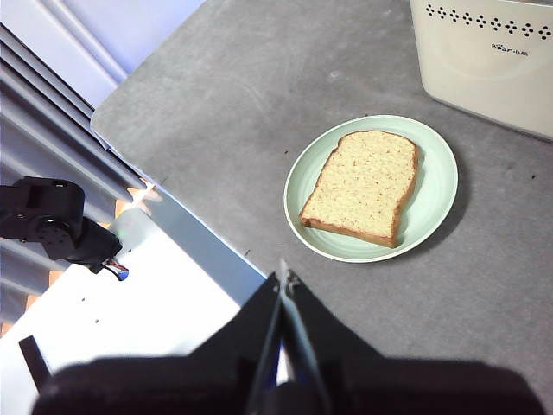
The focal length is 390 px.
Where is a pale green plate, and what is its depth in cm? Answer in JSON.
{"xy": [436, 185], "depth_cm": 42.9}
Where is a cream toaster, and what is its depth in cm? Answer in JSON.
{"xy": [484, 52], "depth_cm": 36.0}
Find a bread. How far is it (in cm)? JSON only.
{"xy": [367, 183], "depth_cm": 44.7}
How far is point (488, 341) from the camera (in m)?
0.345
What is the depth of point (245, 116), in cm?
61.7
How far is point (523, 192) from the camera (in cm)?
39.5
